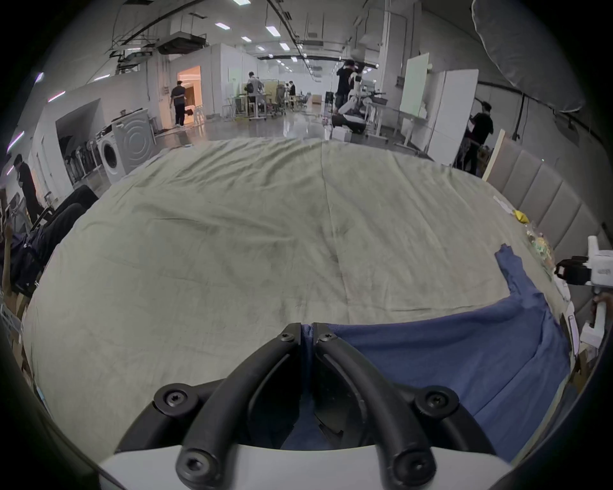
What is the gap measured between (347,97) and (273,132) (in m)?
1.735

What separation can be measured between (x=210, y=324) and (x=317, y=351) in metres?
0.144

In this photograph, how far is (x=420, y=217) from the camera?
33.9cm

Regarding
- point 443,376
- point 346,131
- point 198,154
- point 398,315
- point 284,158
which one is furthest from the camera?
point 346,131

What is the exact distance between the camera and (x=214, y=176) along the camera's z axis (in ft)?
1.353

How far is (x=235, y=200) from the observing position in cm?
33.4

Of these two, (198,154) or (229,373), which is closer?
(229,373)

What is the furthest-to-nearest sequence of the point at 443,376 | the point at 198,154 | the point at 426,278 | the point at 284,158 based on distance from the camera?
the point at 198,154, the point at 284,158, the point at 426,278, the point at 443,376

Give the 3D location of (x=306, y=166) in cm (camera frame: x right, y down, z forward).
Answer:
(-0.1, -22.0, 47.2)

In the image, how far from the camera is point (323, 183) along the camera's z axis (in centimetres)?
40.0

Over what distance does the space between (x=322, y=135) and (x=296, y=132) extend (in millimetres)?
495

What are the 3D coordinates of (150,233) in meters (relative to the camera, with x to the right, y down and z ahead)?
(-0.292, -0.022, 0.257)

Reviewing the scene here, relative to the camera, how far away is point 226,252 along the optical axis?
9.49 inches

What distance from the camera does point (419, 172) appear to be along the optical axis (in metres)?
0.559

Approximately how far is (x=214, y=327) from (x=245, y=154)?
0.550 meters

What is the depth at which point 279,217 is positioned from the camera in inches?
11.89

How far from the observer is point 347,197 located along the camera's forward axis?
363 millimetres

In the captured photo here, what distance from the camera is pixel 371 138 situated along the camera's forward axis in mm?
3079

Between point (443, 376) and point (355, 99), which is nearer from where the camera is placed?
point (443, 376)

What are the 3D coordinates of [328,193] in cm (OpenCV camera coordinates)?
(4.6, -10.9, 36.8)

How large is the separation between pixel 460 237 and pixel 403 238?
0.176m

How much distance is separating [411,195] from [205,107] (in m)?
7.352

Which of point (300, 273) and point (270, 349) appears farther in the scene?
point (300, 273)
